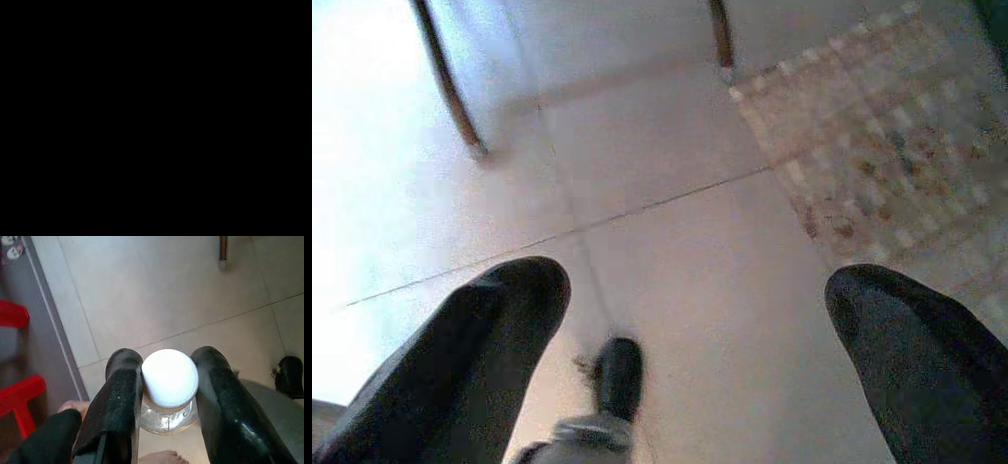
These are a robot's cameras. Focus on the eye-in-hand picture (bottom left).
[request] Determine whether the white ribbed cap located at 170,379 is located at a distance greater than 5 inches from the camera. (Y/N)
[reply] N
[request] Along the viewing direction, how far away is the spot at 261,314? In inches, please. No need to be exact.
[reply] 25 inches
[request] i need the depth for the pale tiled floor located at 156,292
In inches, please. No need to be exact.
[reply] 26 inches
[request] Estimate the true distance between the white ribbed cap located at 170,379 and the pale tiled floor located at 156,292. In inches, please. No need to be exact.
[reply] 24 inches
